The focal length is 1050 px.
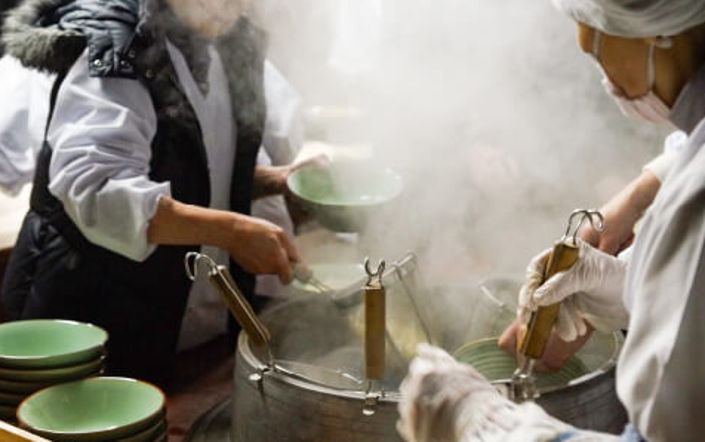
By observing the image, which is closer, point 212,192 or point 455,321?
point 455,321

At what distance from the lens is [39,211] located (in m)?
2.92

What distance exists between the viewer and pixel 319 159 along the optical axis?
122 inches

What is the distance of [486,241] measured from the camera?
3101 millimetres

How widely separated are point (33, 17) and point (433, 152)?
1.32 meters

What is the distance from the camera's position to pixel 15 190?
3809mm

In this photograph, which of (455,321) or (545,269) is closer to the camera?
(545,269)

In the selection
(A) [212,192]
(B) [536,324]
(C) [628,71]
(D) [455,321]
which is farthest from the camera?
(A) [212,192]

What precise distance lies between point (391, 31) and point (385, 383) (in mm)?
1533

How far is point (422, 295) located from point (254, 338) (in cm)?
47

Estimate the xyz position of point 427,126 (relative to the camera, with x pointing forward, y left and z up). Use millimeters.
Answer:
(3453, -246, 309)

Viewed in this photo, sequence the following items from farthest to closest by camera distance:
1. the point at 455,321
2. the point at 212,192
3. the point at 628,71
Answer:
1. the point at 212,192
2. the point at 455,321
3. the point at 628,71

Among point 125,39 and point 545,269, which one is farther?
point 125,39

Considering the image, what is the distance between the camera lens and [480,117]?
130 inches

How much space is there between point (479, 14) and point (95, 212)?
1.36 m

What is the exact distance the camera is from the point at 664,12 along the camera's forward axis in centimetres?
123

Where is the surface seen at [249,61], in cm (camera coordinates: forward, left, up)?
(303, 30, 46)

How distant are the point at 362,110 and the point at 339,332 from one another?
196 centimetres

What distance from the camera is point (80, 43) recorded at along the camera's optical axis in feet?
8.83

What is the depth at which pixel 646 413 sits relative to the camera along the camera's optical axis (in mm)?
1169

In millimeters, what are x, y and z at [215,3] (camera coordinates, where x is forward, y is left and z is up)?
(2670, 348, 550)

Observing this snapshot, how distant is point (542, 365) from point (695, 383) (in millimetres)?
1057

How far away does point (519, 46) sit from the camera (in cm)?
326
